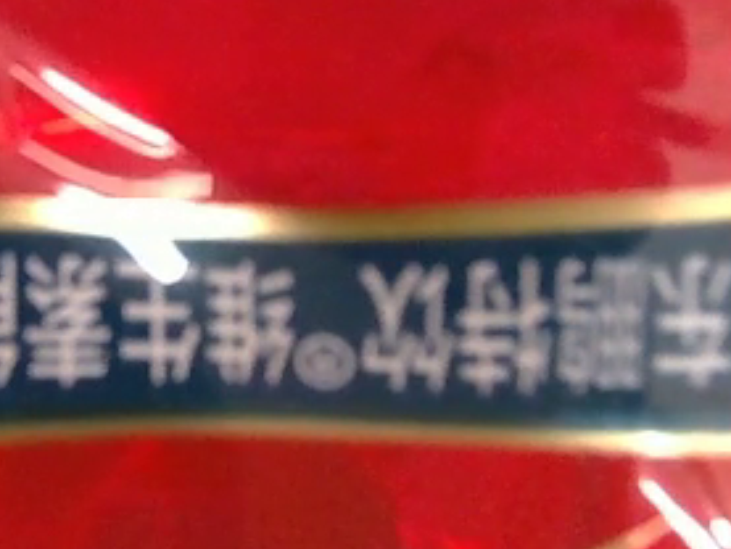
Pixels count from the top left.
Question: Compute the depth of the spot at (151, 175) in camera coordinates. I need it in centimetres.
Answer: That's 18.5 centimetres.

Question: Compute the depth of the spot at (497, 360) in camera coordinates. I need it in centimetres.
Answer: That's 18.7 centimetres.

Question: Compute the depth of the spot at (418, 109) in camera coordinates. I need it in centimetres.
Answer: That's 19.4 centimetres.

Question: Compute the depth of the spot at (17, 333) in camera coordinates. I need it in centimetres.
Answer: That's 17.9 centimetres.

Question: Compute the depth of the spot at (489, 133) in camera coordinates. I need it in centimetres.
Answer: That's 19.3 centimetres.

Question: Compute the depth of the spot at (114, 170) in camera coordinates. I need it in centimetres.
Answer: That's 18.5 centimetres.

